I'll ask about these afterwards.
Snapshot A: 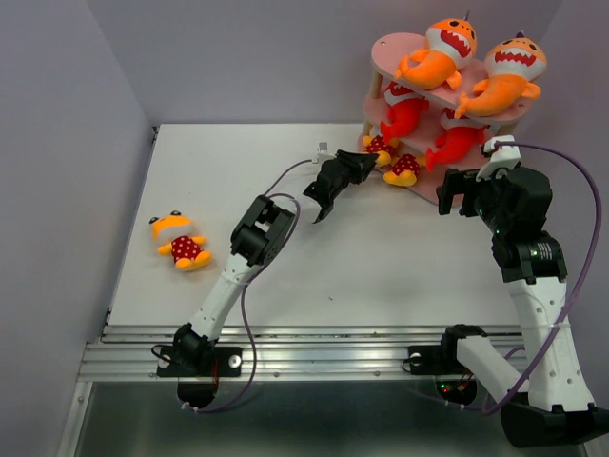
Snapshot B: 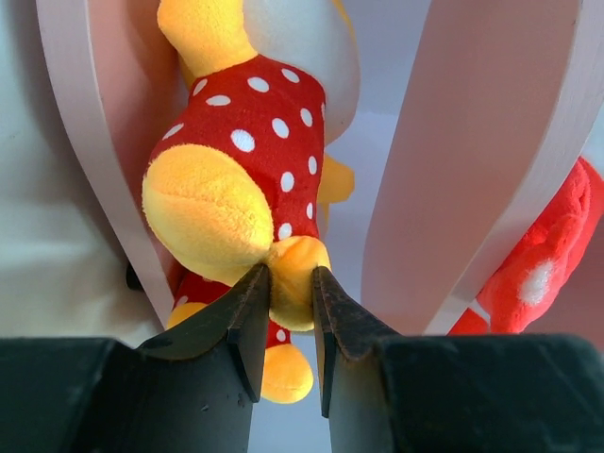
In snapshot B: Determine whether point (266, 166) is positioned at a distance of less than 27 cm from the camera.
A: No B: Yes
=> B
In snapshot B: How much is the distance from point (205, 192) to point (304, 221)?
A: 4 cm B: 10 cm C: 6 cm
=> A
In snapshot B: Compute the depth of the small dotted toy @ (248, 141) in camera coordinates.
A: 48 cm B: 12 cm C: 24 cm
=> B
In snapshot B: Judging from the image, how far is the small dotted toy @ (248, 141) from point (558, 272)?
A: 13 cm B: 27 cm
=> A
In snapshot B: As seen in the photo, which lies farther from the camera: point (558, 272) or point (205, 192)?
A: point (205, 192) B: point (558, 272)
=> B
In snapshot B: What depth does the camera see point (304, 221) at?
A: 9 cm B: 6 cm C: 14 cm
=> C
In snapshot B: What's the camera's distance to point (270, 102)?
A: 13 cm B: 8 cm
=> A
